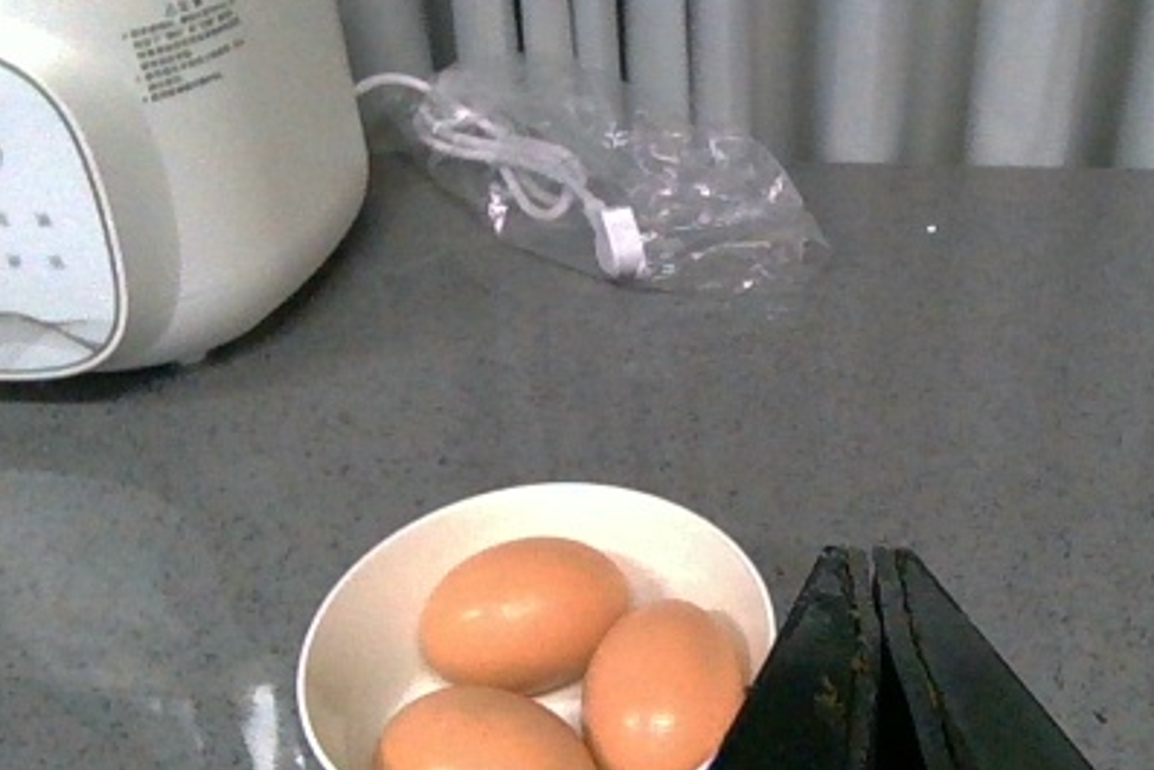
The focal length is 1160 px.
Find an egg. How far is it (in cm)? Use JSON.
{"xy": [515, 620], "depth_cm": 30.8}
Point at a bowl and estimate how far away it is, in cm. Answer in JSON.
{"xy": [358, 663], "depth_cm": 30.4}
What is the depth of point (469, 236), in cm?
58.5
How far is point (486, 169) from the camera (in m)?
0.596
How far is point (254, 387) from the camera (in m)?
0.466
